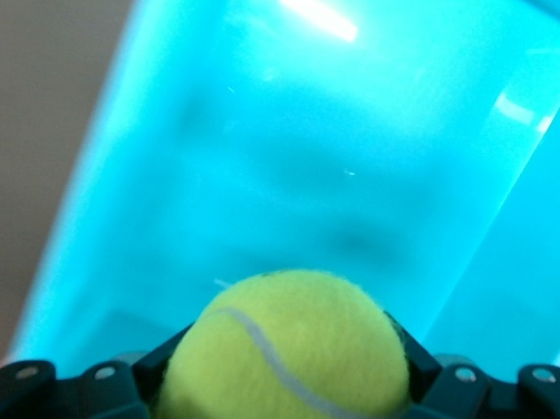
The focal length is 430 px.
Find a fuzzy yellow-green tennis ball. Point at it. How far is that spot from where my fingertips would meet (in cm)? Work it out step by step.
Where the fingertips would meet: at (303, 323), depth ~ 16.4 cm
Fuzzy yellow-green tennis ball: at (292, 351), depth ~ 10.4 cm
Ahead = object depth - fingertip depth = 10.4 - 16.4 = -6.0 cm
Right of the fingertips ~ 0.1 cm
Down from the fingertips ~ -1.5 cm
Straight-line distance = sqrt(ahead**2 + right**2 + down**2) = sqrt((-6.0)**2 + 0.1**2 + (-1.5)**2) = 6.2 cm
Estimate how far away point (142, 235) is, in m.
0.271
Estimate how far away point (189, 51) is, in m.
0.228
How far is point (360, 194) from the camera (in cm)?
28.4
